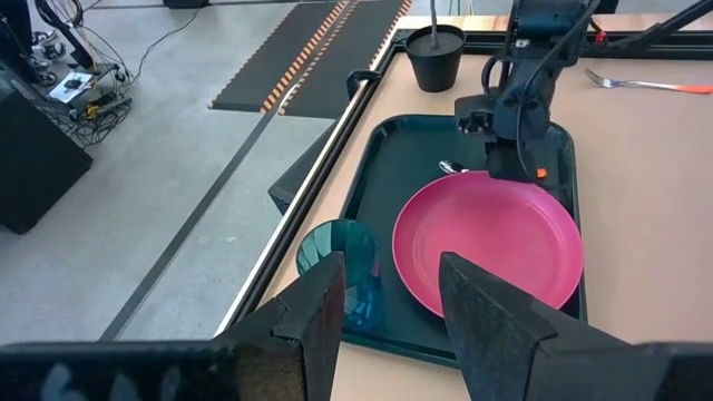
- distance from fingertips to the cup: 32.4 cm
